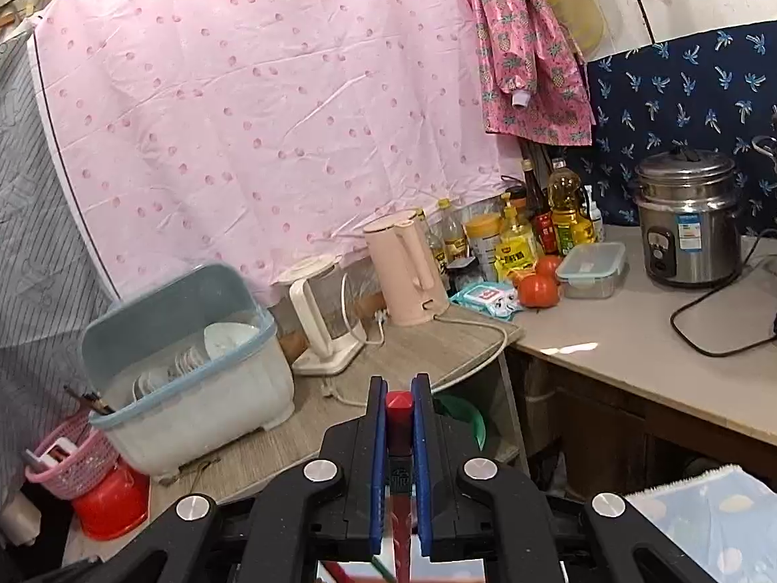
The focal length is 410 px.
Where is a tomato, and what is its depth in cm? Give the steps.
Position in the image: (536, 289)
Opposite edges: (517, 290), (558, 290)
Size in pixels = 558 - 517 = 41 px
Actual size ≈ 9.3 cm
Distance from the camera = focal length · actual size / size in pixels = 410 · 9.3 / 41 = 93.0 cm
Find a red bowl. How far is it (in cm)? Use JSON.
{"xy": [115, 506], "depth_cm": 62.1}
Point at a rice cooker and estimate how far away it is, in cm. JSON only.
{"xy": [688, 199], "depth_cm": 64.5}
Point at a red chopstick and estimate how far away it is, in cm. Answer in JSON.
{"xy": [344, 581], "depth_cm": 30.1}
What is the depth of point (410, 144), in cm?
106.1
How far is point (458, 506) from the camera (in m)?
0.07
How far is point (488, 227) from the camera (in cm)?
103.8
